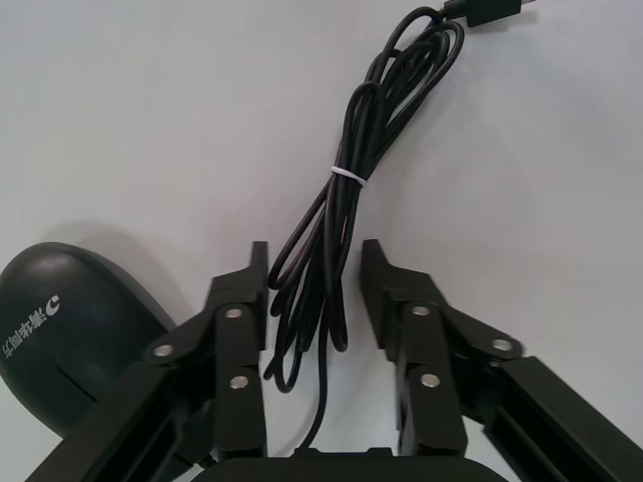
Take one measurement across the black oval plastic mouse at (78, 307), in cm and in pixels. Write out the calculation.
Physical size ≈ 6.9 cm
Endpoints: (5, 382), (119, 267)
Apparent size = √((119 − 5)² + (382 − 267)²) = 162 px
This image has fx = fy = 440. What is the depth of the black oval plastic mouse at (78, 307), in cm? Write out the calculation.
Distance = focal length × physical size ÷ apparent size = 440 × 6.9 ÷ 162 = 18.7 cm
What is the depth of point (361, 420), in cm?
18.4
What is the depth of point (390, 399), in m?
0.18
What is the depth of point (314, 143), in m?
0.18
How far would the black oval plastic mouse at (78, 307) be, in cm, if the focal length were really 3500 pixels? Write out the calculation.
Distance = focal length × physical size ÷ apparent size = 3500 × 6.9 ÷ 162 = 149.1 cm
